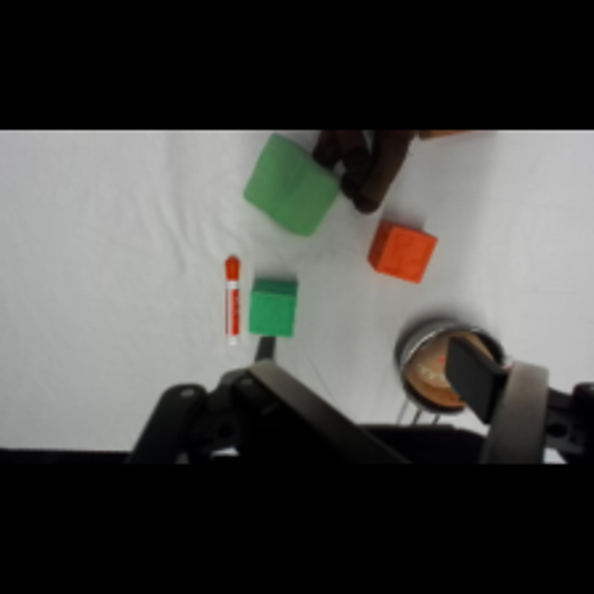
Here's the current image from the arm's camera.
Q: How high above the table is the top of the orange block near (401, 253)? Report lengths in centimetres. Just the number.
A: 5.2
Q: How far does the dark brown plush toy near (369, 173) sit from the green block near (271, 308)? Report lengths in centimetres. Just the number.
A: 18.9
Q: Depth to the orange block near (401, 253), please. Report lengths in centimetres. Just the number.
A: 36.5
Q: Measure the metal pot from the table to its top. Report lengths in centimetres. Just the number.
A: 4.3
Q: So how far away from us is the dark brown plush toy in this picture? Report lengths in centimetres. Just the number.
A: 34.5
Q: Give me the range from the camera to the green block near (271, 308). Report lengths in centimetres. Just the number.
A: 39.1
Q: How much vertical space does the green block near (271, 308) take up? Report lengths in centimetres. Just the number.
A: 4.9
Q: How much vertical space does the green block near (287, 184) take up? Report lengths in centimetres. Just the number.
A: 4.7
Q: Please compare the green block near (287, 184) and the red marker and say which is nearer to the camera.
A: green block
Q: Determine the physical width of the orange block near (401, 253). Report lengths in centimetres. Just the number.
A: 6.3
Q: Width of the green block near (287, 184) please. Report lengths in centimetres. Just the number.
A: 9.4
